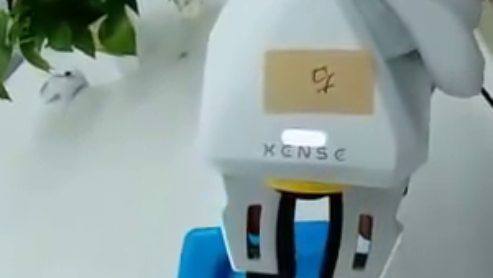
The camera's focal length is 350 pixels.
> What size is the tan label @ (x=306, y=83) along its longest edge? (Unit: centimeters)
2.6
